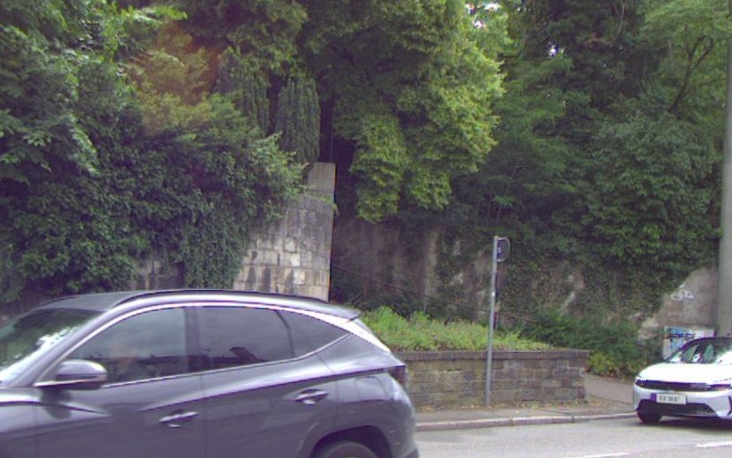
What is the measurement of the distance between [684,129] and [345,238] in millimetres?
9348

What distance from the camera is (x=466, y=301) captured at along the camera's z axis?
86.2 ft

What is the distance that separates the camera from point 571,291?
85.3 ft

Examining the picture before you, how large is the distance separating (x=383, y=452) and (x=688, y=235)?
21.4 m

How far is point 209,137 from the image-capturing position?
12776mm

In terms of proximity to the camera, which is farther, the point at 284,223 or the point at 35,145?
the point at 284,223

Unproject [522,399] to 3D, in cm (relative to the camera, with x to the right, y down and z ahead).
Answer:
(285, 310, 1822)

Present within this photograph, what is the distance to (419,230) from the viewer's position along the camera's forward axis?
1065 inches

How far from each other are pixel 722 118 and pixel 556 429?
1410 cm

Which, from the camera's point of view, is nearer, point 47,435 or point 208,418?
point 47,435

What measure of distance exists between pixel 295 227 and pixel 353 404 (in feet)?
30.1

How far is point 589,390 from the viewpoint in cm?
2021

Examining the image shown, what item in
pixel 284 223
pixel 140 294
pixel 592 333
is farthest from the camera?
pixel 592 333

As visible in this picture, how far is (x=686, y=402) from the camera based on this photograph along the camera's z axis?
1635 centimetres

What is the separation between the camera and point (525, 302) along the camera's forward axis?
86.0 feet

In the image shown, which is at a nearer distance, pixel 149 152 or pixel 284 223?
pixel 149 152

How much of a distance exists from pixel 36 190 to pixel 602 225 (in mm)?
17597

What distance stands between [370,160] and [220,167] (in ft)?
22.7

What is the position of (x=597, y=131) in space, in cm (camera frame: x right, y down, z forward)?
(566, -232, 2567)

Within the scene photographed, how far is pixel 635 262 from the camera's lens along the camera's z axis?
2603cm

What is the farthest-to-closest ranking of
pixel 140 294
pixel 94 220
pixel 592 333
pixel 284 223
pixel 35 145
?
pixel 592 333 → pixel 284 223 → pixel 140 294 → pixel 94 220 → pixel 35 145

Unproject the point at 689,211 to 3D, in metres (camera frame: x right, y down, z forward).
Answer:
(7.95, -0.35, 25.92)

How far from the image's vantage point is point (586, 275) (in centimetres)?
2605
